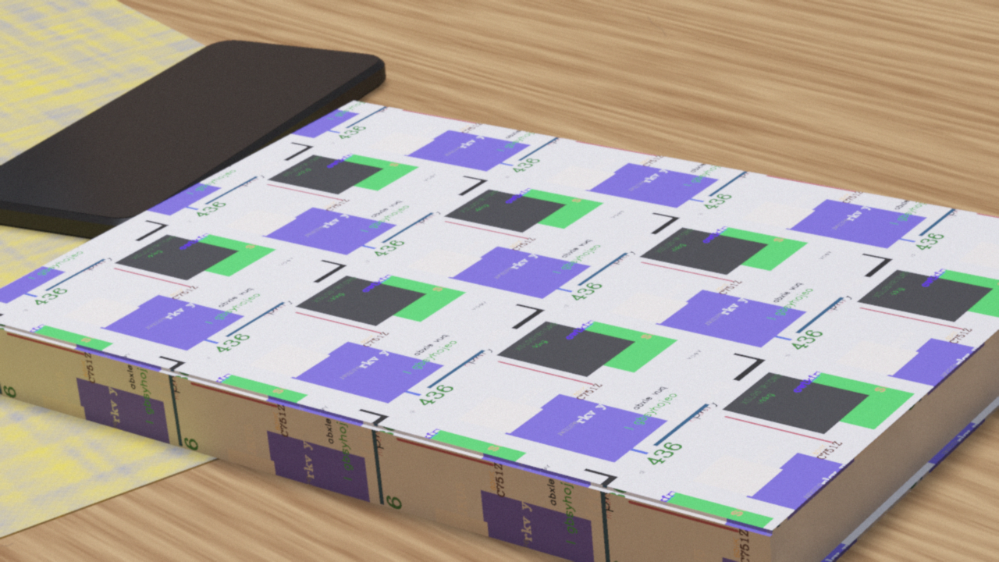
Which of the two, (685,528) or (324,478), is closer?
(685,528)

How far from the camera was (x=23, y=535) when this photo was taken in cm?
61.7

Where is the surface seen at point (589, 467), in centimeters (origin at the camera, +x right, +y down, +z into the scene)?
(2.0, 4.2, 57.8)

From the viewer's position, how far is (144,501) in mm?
627

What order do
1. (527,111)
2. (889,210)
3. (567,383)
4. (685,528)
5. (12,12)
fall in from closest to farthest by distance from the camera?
(685,528) < (567,383) < (889,210) < (527,111) < (12,12)

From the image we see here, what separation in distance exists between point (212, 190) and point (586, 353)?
16.3cm

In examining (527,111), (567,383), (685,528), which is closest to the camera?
(685,528)

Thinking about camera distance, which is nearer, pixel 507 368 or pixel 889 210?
pixel 507 368

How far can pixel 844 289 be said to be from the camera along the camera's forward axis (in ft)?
2.136

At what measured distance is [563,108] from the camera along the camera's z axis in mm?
848

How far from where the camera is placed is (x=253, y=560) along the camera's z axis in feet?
1.958

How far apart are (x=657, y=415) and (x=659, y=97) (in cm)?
26.8

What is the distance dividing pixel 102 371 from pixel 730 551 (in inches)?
7.29

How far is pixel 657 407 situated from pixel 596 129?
0.240 metres

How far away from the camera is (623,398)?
1.991ft

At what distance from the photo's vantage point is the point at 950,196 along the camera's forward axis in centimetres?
75.5

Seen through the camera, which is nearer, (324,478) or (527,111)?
(324,478)

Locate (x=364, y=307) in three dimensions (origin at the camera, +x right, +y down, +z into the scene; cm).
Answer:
(-3.5, 0.7, 66.6)

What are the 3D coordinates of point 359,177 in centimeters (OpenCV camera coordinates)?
(-4.0, -3.0, 74.8)

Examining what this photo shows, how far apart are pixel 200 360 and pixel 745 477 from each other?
0.499ft

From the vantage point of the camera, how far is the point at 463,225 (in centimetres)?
70.9

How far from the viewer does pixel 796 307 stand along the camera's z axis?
2.114 feet

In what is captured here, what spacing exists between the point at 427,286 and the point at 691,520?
14.1 cm
